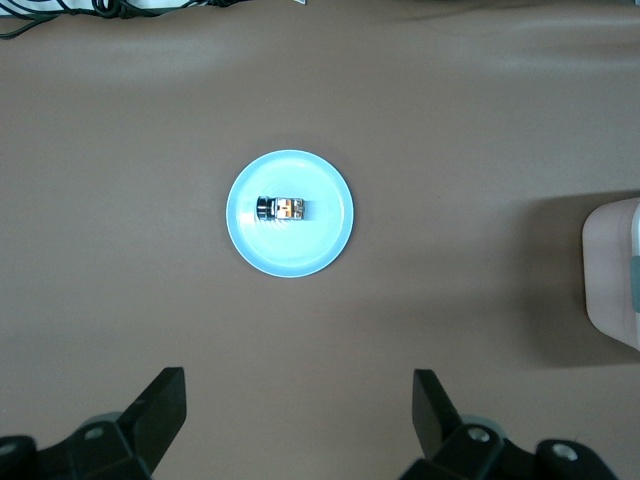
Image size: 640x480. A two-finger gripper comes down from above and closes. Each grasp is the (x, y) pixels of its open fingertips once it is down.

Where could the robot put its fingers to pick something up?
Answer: [[323, 215], [365, 215]]

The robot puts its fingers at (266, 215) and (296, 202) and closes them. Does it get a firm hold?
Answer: No

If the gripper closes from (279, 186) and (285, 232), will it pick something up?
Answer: Yes

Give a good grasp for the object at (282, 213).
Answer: [[281, 192], [281, 225]]

